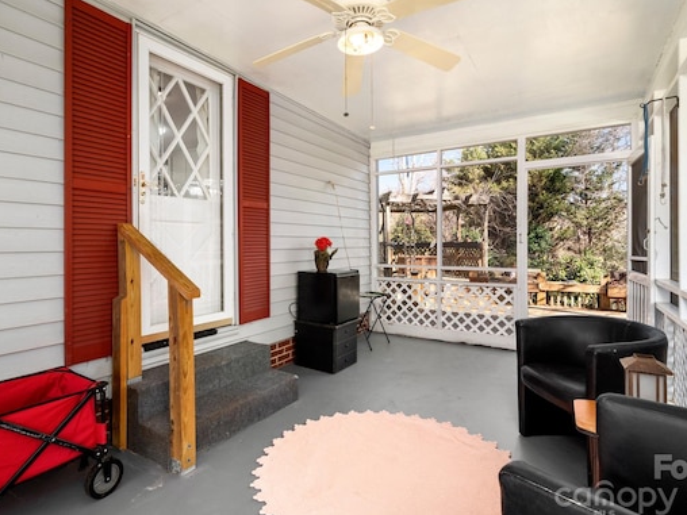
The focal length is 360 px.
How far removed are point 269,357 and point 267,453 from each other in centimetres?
115

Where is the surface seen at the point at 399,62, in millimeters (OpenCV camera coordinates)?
(515, -1766, 3187)

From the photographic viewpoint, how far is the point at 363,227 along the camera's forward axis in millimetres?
5474

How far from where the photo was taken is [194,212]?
3.18 metres

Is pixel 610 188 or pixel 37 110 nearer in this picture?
pixel 37 110

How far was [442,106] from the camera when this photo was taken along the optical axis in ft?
13.9

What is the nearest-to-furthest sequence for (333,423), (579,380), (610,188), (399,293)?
(579,380) < (333,423) < (610,188) < (399,293)

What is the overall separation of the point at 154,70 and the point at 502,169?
4.08 metres

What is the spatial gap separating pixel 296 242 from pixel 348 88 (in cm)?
190

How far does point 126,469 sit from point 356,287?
2.60 m

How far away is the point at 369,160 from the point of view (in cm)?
558

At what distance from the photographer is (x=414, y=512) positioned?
1820mm

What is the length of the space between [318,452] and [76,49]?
301 centimetres

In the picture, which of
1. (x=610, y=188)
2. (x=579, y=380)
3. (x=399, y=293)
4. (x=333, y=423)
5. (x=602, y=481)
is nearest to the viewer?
(x=602, y=481)

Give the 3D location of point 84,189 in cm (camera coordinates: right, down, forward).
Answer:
(-166, -44, 241)

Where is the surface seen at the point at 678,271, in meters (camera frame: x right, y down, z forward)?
(2.56, 0.10, 2.64)

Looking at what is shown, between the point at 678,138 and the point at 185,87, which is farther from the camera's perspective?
the point at 185,87

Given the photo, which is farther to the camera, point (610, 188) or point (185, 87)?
point (610, 188)

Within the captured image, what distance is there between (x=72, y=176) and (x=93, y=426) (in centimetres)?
150

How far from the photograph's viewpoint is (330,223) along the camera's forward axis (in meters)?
4.77

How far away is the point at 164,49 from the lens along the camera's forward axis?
9.34 ft

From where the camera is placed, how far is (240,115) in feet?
11.4

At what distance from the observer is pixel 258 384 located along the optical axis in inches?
120
